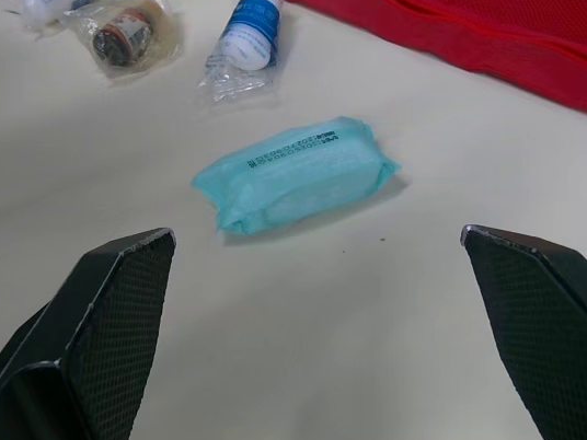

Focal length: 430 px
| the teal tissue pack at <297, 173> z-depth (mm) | 199 |
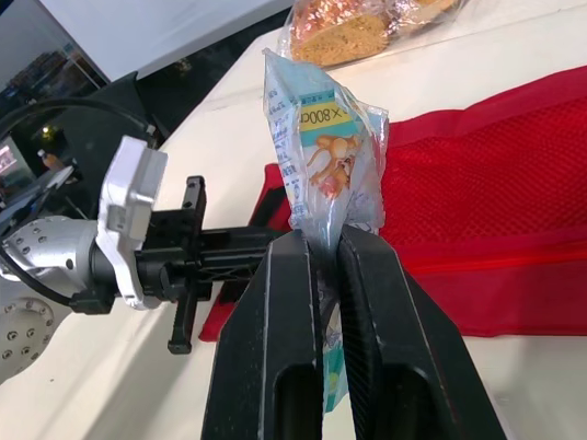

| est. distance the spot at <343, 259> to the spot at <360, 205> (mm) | 24 |
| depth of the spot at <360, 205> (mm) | 105 |
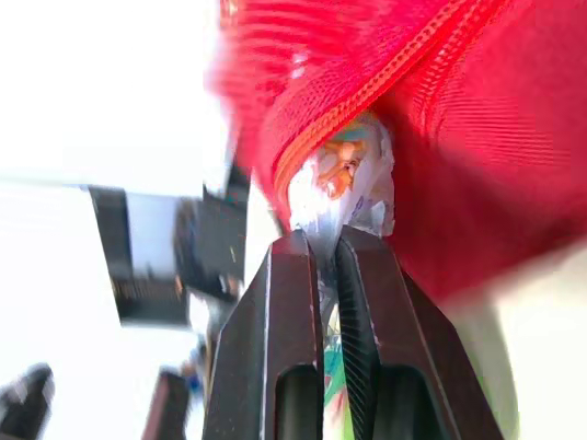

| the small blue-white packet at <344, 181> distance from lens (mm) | 89 |
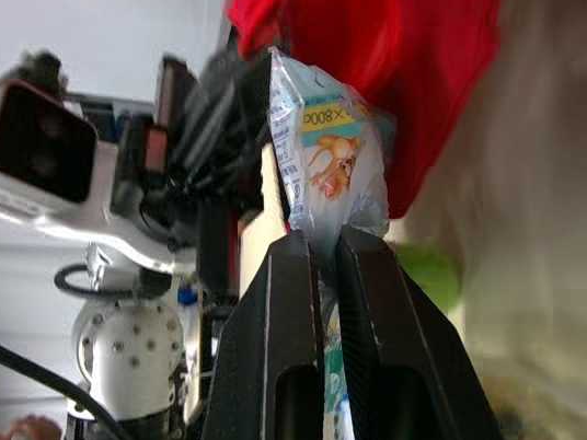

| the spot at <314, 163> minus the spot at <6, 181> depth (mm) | -48 |
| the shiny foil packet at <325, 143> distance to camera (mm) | 94 |
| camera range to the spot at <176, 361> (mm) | 258 |
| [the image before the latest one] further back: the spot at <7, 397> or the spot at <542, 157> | spot at <7, 397> |
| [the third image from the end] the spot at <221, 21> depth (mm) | 884 |
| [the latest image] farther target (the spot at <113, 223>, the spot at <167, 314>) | spot at <167, 314> |
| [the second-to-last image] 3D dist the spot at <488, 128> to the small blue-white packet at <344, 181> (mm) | 31 |
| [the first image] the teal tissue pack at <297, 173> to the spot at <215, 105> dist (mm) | 87 |
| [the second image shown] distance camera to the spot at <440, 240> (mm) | 244 |
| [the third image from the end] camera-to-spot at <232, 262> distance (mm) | 264 |
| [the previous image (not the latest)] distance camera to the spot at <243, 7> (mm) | 106 |
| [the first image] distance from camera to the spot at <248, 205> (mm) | 195 |
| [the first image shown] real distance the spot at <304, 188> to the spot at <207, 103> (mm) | 98 |
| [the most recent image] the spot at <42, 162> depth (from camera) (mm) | 152 |
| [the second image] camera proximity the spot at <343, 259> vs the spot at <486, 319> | spot at <343, 259> |
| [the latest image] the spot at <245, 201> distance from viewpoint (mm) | 176 |
